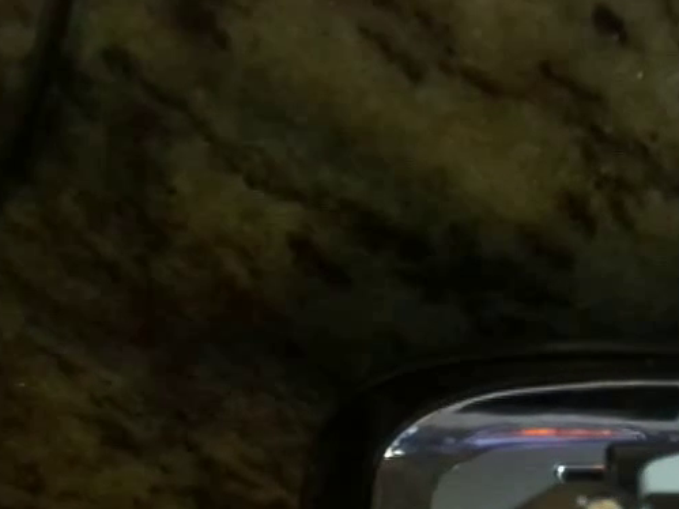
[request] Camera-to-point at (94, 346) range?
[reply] Around 27 centimetres.
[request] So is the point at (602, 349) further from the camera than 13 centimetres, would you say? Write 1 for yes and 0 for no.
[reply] 1
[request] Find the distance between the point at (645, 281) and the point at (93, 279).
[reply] Around 14 centimetres.
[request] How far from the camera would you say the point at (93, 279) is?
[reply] Around 27 centimetres.
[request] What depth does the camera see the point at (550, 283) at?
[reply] Around 24 centimetres.
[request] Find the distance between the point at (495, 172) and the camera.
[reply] Around 23 centimetres.
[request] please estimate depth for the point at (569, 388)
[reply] Around 21 centimetres.
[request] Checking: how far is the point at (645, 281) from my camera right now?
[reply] Around 24 centimetres.
